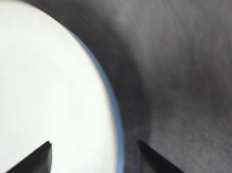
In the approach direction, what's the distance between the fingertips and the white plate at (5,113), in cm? ~8.9 centimeters
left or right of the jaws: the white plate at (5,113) left
